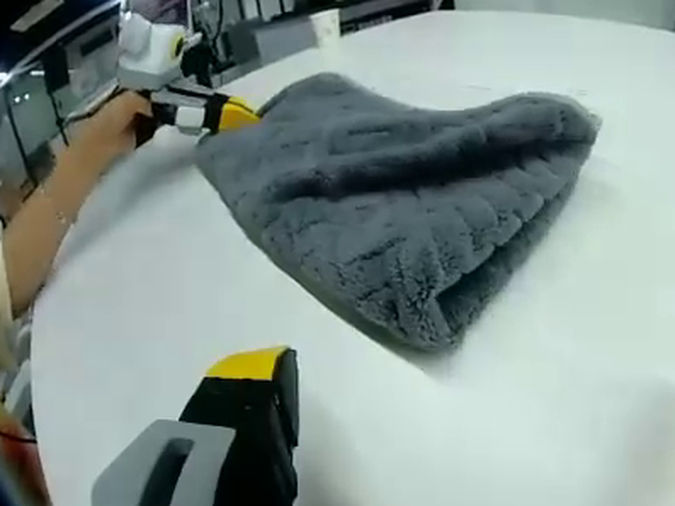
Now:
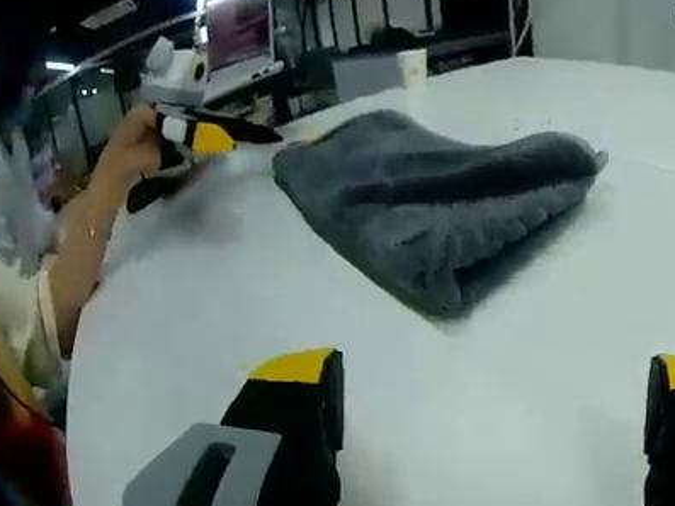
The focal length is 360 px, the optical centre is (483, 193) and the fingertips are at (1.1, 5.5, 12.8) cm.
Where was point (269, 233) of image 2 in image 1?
[199, 236]
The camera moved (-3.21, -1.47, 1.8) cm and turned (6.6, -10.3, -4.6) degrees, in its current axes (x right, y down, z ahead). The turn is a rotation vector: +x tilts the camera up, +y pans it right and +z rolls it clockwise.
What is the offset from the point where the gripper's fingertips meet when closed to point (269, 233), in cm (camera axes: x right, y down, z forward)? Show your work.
Same point in image 1: (199, 236)
Lens distortion: too large to triangulate
Estimated depth ≈ 24.9 cm
Right of the camera ≈ -17.1 cm
Down from the camera ≈ 3.2 cm
From the fingertips = (right, down, depth) - fingertips = (-17.1, 3.2, 24.9) - (1.1, 5.5, 12.8) = (-18.2, -2.3, 12.1) cm
Between the fingers? no
